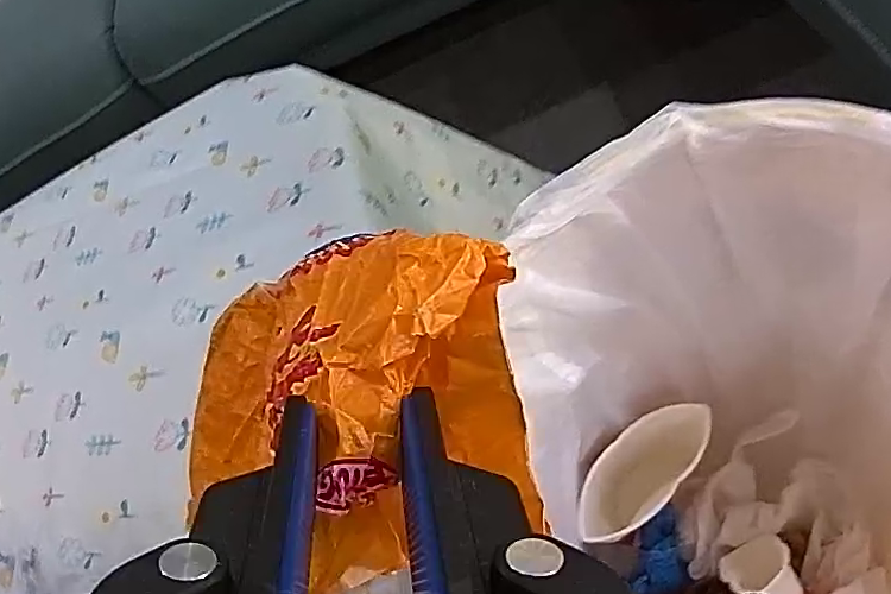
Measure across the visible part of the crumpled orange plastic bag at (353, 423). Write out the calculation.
Actual size: about 6.5 cm
Endpoints: (331, 243), (373, 576)
Size in pixels = sqrt((373 - 331)^2 + (576 - 243)^2) = 336 px
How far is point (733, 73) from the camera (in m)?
0.84
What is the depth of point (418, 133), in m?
0.46
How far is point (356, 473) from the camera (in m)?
0.11
